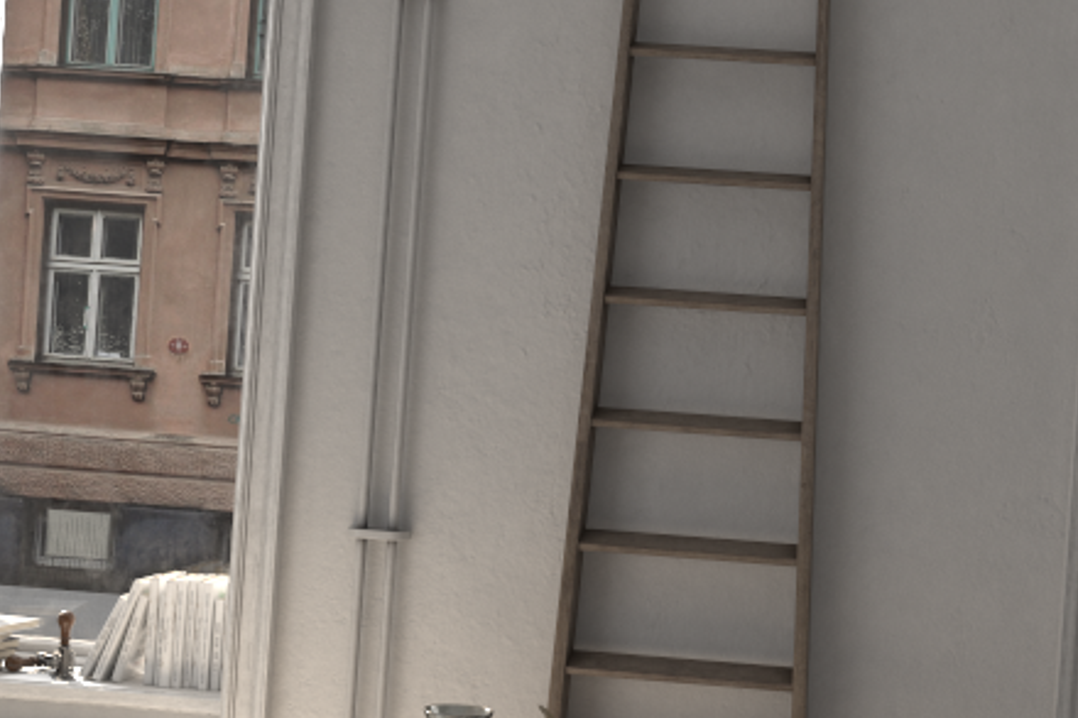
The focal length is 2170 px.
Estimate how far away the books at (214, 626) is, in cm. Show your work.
Endpoints: (218, 573), (213, 691)
Actual size: about 27.1 cm
Apparent size = sqrt((218 - 213)^2 + (691 - 573)^2) = 118 px
Distance = focal length * actual size / apparent size = 2170 * 27.1 / 118 = 498.4 cm
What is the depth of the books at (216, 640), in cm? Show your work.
Endpoints: (220, 574), (215, 690)
Actual size: about 26.8 cm
Apparent size = sqrt((220 - 215)^2 + (690 - 574)^2) = 116 px
Distance = focal length * actual size / apparent size = 2170 * 26.8 / 116 = 501.3 cm
